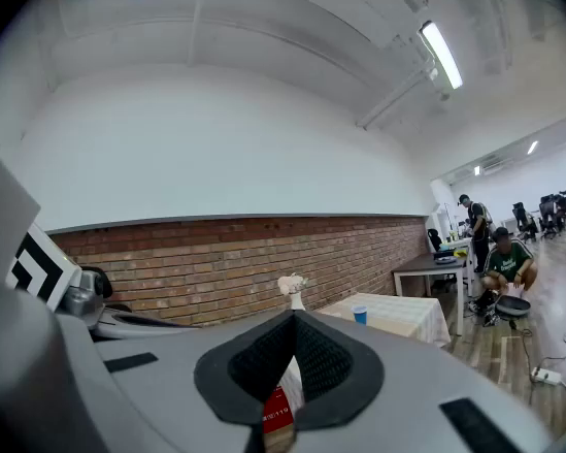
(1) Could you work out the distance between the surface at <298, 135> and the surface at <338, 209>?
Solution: 73 cm
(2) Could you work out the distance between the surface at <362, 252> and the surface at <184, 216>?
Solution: 149 cm
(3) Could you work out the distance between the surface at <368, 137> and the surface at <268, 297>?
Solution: 233 cm
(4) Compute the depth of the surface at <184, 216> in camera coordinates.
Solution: 76 cm
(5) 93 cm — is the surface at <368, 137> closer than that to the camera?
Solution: no
